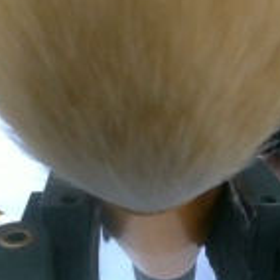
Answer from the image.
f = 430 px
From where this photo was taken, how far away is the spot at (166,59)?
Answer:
~0.049 meters
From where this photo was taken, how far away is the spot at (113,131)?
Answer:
~0.054 meters
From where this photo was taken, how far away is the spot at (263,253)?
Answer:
~0.077 meters
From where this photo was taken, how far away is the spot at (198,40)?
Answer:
~0.049 meters
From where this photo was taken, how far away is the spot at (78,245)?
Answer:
~0.077 meters
